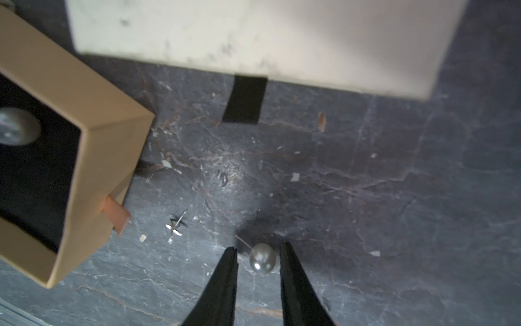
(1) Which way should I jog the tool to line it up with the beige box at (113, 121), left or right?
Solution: left
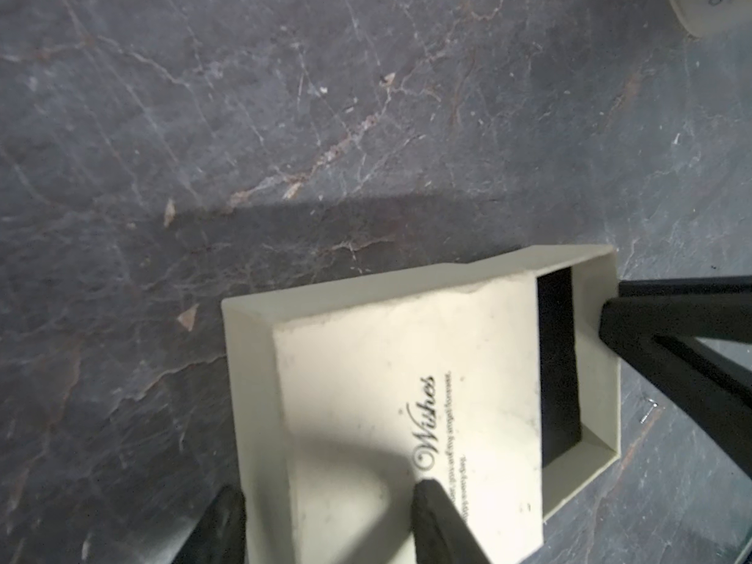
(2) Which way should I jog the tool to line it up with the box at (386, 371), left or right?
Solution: right
